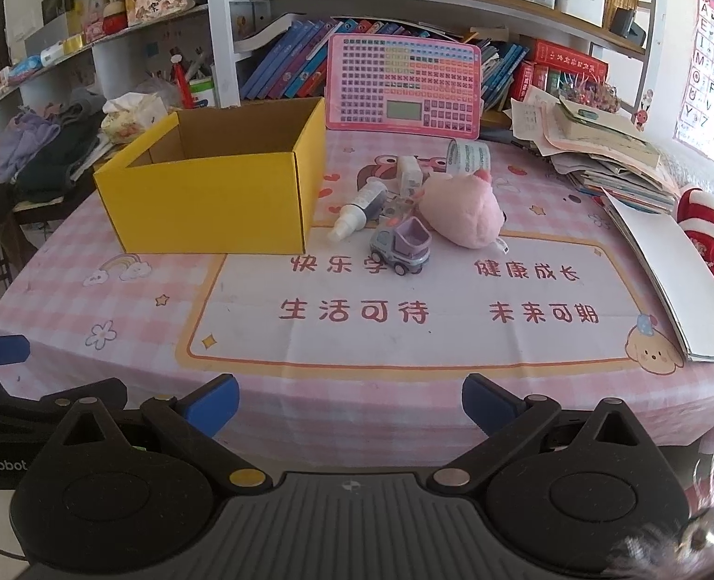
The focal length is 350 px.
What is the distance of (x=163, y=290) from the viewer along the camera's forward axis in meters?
0.33

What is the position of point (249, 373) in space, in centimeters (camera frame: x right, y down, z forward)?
(-8.7, 6.7, 26.7)

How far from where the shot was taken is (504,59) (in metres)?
0.60

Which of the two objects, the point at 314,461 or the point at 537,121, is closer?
the point at 314,461

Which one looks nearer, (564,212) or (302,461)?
(302,461)

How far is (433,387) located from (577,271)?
25.6 cm

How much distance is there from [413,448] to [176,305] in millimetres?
264

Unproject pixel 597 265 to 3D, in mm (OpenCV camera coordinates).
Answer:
(318, -33, 378)

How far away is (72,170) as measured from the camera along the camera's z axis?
1.596 ft

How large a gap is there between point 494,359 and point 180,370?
0.27m

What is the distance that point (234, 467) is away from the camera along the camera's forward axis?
0.191 ft

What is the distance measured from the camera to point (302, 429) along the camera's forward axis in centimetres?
27.4

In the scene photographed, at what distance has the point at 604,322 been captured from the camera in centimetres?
31.0

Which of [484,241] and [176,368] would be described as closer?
[176,368]

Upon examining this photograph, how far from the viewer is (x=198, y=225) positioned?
0.34m

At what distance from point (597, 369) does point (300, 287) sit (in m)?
0.31

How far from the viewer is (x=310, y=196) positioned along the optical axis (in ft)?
1.28

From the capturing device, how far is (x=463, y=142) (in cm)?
41.9

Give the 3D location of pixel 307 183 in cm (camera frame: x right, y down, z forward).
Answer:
(-5.3, -11.4, 35.7)

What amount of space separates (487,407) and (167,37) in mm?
1199

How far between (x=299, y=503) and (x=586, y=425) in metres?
0.07

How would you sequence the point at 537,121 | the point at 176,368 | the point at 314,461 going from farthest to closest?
the point at 537,121 → the point at 314,461 → the point at 176,368

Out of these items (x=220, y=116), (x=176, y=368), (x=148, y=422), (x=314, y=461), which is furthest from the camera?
(x=220, y=116)
